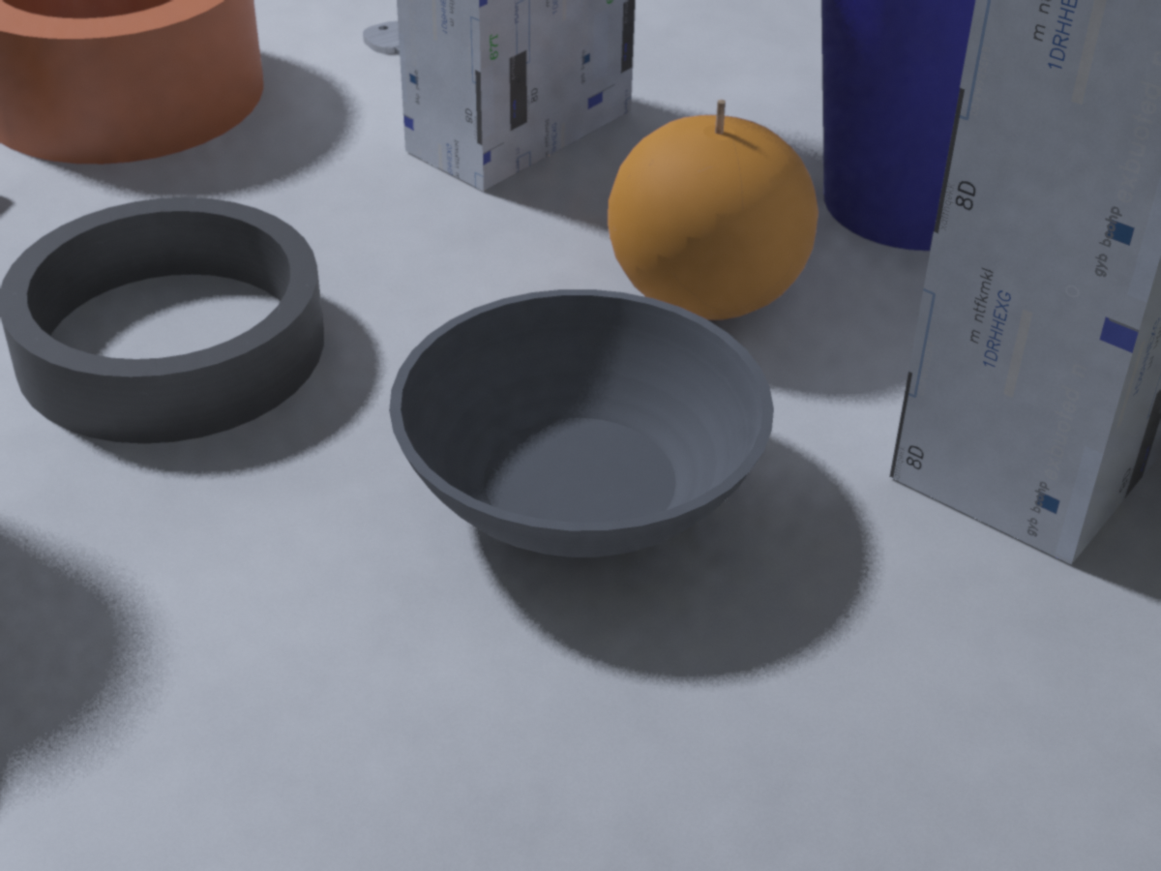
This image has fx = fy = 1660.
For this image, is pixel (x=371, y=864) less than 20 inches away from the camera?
Yes.
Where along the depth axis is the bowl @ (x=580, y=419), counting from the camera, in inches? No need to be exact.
19
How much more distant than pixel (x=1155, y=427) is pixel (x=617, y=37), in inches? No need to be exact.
6
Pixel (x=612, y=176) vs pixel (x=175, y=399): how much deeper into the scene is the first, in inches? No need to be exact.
5
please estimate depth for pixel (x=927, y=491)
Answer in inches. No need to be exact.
18
